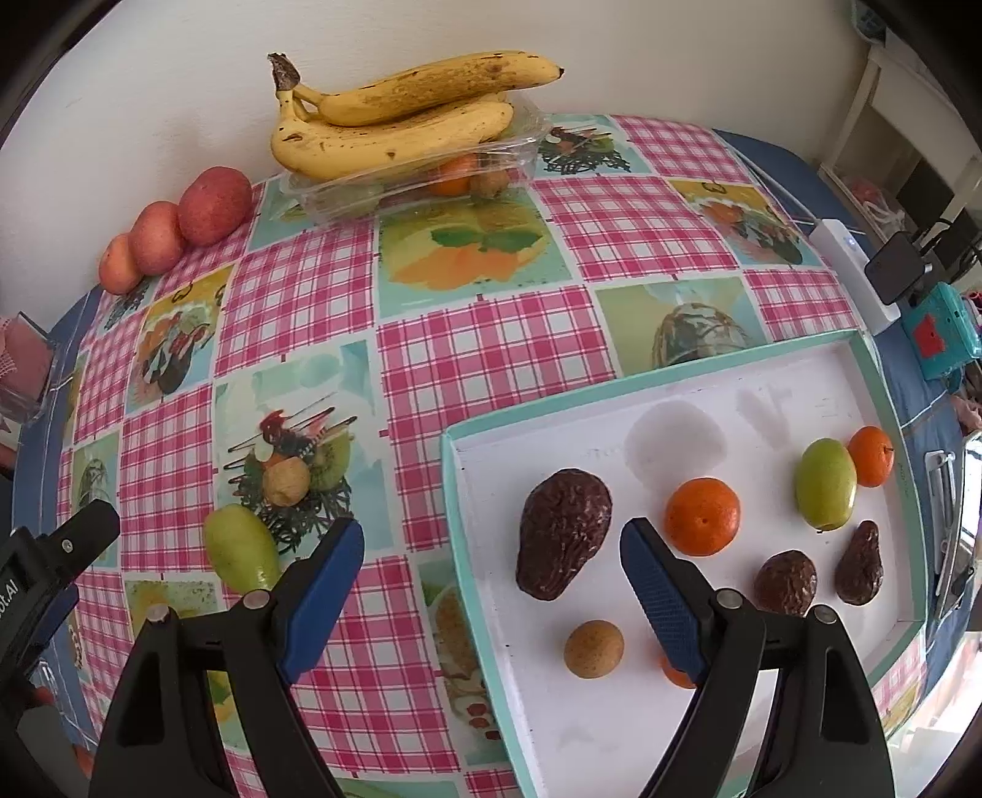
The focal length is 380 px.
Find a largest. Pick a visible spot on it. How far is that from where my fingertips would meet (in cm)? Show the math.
Where the fingertips would meet: at (492, 525), depth ≈ 12.9 cm
Largest: at (561, 540), depth ≈ 13.9 cm
Ahead = object depth - fingertip depth = 13.9 - 12.9 = 1.0 cm
Right of the fingertips ≈ 2.7 cm
Down from the fingertips ≈ 0.9 cm
Distance = √(ahead² + right² + down²) = √(1.0² + 2.7² + 0.9²) = 3.0 cm
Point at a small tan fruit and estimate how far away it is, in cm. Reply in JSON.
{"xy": [287, 479], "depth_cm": 16.4}
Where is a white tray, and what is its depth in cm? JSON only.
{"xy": [768, 392], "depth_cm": 18.3}
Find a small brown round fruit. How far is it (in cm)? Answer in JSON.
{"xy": [593, 649], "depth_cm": 12.9}
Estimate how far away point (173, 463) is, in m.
0.19
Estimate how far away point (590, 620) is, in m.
0.15
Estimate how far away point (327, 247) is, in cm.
23.7
